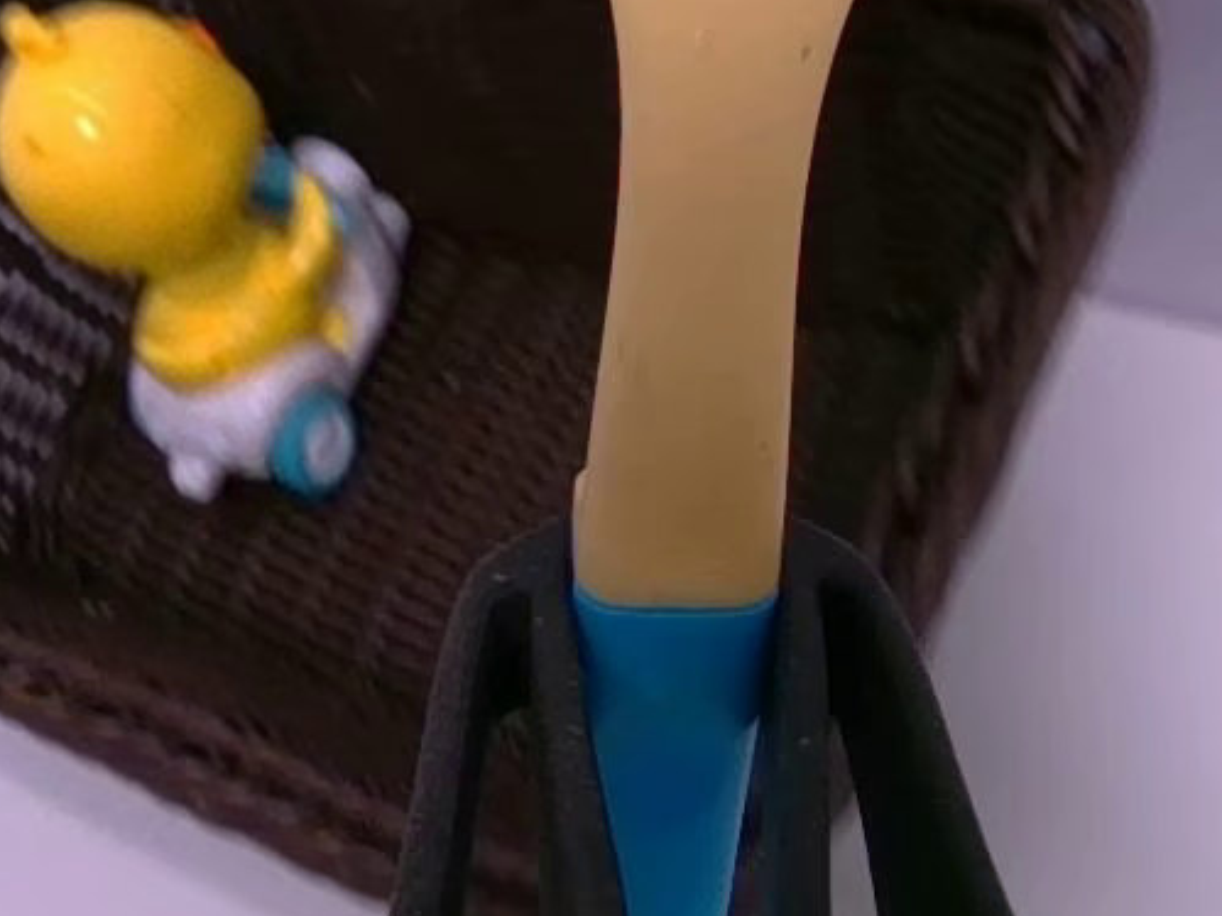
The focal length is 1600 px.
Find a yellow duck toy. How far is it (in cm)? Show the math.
Position in the image: (255, 229)
Endpoints: (90, 1), (351, 461)
Apparent size = √((351 - 90)² + (461 - 1)²) = 529 px
Actual size ≈ 12.3 cm
Distance from the camera = focal length × actual size / apparent size = 1600 × 12.3 / 529 = 37.2 cm
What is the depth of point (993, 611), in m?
0.341
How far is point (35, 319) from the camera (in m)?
0.429
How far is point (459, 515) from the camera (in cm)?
39.3
